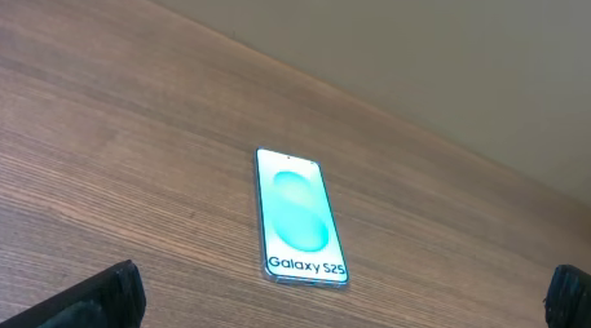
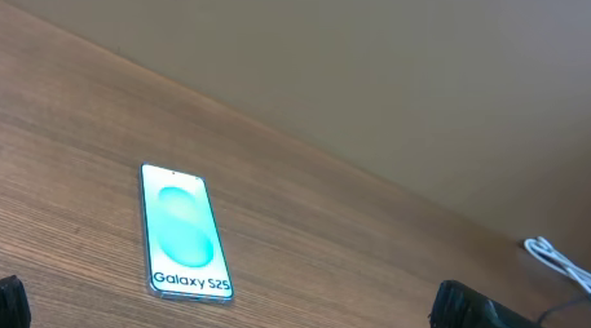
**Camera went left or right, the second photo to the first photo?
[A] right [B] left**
B

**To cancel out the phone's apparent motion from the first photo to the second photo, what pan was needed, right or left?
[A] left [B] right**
A

